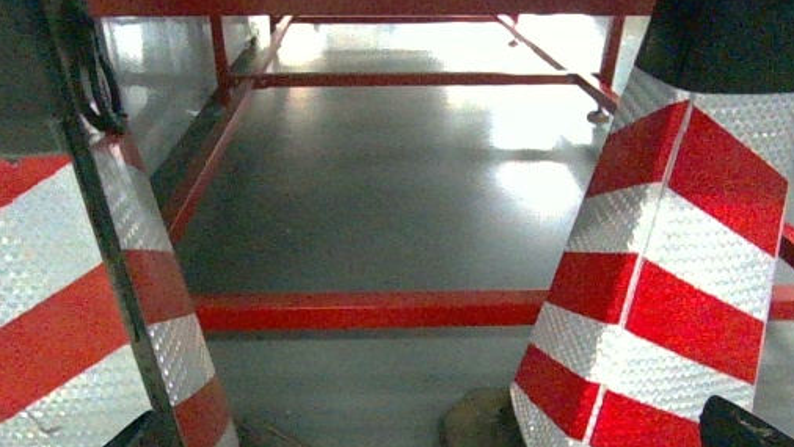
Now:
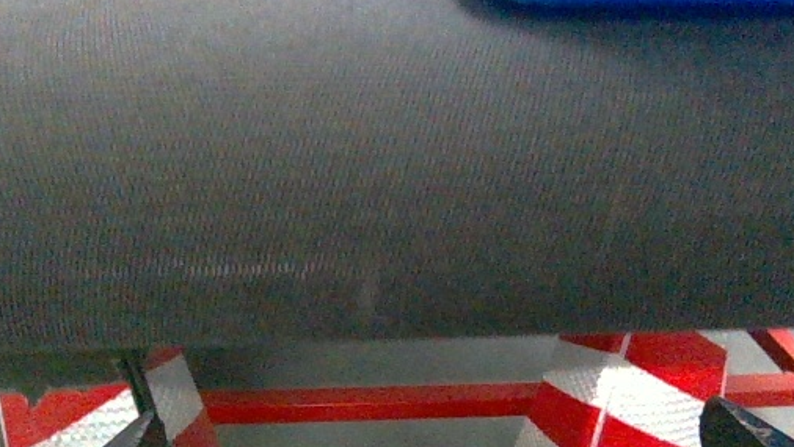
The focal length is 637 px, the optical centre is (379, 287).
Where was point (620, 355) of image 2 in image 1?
[663, 184]
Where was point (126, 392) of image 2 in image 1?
[68, 171]
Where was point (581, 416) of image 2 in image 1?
[613, 270]
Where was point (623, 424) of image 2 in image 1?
[664, 271]
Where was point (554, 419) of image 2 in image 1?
[579, 286]
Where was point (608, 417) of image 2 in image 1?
[646, 264]
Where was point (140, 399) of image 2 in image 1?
[85, 180]
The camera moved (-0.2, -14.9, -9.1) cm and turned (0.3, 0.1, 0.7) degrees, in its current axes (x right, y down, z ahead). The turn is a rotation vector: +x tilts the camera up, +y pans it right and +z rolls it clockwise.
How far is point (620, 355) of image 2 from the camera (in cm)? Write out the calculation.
Match in image 1: (663, 184)
Lens distortion: small
Without the rotation = (663, 184) rotated by (-0.3, -0.1, -0.7) degrees = (660, 184)
Parallax in y = 184 - 355 = -171 px
Pixels from centre = 184 - 287 = -103 px
Depth = (focal length * move down - pixels from centre * move ahead) / parallax = (637 * (-14.9) - (-103) * (-9.1)) / (-171) = (-9491.3 - 937.3) / (-171) = -10428.6 / (-171) = 61.0 cm
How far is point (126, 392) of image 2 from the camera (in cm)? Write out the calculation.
Match in image 1: (68, 171)
Lens distortion: small
Without the rotation = (68, 171) rotated by (-0.3, -0.1, -0.7) degrees = (66, 178)
Parallax in y = 178 - 392 = -214 px
Pixels from centre = 178 - 287 = -109 px
Depth = (focal length * move down - pixels from centre * move ahead) / parallax = (637 * (-14.9) - (-109) * (-9.1)) / (-214) = (-9491.3 - 991.9) / (-214) = -10483.2 / (-214) = 49.0 cm
